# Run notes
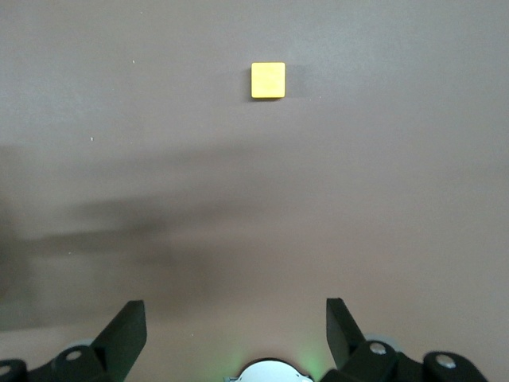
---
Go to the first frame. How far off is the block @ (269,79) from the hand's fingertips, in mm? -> about 376 mm
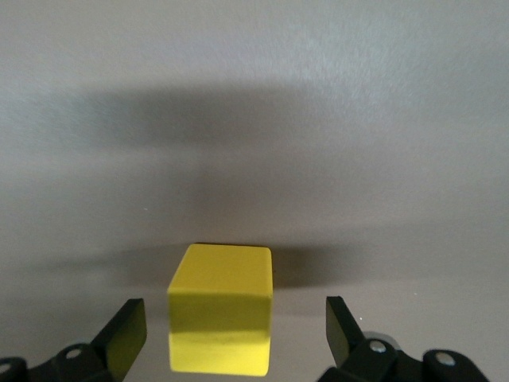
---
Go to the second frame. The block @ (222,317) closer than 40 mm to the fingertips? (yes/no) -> yes
